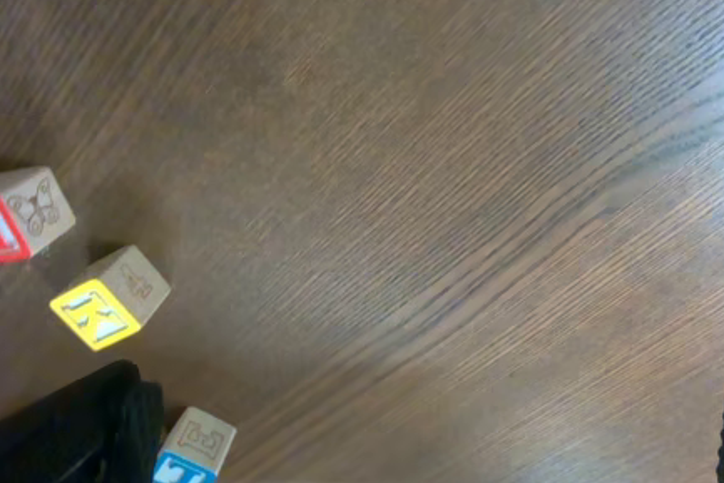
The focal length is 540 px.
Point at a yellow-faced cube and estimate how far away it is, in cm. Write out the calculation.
Pixel: (86, 306)
Edges: (70, 289), (121, 340)
Span in pixels = √((121 − 70)² + (340 − 289)²) = 72 px
Actual span ≈ 3.1 cm
Distance from the camera = focal length × actual span / span in pixels = 540 × 3.1 / 72 = 23.2 cm
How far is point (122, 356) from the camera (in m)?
0.287
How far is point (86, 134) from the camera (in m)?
0.233
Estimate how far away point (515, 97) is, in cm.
21.7
